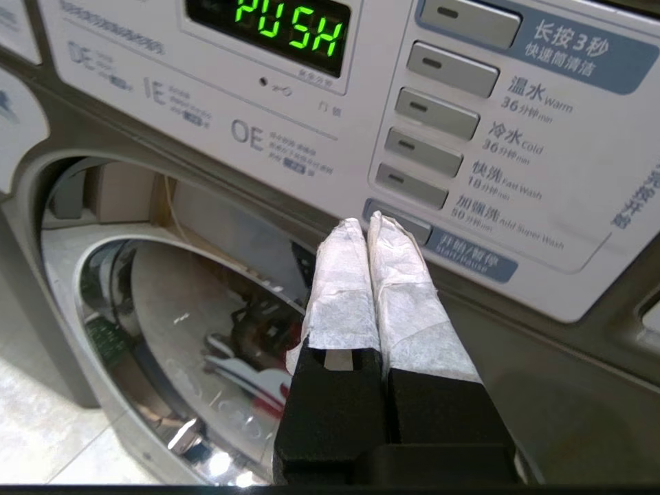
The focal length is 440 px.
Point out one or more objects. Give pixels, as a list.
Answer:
- start button (410, 223)

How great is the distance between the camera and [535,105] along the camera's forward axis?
135mm

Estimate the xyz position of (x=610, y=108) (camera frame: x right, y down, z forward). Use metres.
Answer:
(0.080, -0.040, 0.127)

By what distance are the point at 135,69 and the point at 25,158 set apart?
200 millimetres

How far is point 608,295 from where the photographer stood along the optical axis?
0.167 metres

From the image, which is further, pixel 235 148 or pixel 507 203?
pixel 235 148

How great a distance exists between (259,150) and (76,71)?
119 mm

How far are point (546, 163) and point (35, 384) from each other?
3.858 ft

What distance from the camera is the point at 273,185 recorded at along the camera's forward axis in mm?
211

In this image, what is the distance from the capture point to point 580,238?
0.156 meters

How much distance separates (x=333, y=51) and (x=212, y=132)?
0.263 ft

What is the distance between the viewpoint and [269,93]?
0.179 m

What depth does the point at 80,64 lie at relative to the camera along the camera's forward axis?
9.01 inches

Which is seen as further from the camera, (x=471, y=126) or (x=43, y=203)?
(x=43, y=203)

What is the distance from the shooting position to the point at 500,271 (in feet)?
0.593

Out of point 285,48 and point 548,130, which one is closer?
point 548,130

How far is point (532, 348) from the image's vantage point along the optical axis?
0.200 meters

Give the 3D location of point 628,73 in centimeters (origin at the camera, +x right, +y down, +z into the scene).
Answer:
(8.1, -4.7, 12.0)
